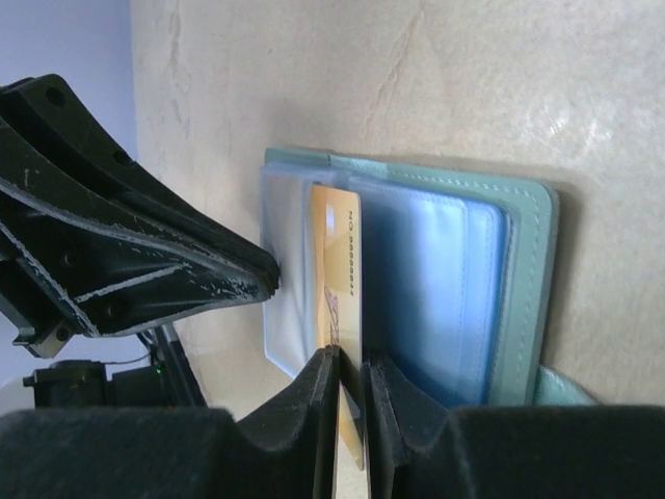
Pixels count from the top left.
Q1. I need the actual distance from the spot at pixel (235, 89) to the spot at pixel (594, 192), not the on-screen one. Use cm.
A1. 23.0

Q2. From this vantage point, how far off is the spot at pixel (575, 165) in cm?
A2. 9.1

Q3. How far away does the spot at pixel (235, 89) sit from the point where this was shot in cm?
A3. 27.1

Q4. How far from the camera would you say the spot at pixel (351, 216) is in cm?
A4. 13.2

